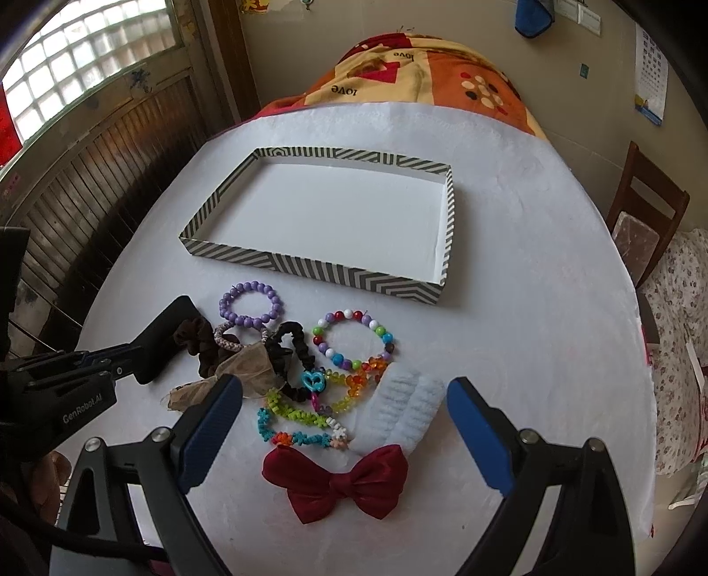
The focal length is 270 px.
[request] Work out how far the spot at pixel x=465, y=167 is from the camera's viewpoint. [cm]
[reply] 37.6 cm
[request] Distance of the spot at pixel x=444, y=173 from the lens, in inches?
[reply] 13.9 in
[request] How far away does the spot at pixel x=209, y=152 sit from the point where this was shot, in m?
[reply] 0.472 m
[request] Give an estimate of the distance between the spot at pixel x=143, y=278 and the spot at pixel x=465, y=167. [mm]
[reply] 535 mm
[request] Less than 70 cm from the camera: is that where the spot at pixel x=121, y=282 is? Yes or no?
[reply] yes
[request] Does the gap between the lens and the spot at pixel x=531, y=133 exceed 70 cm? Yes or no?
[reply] no
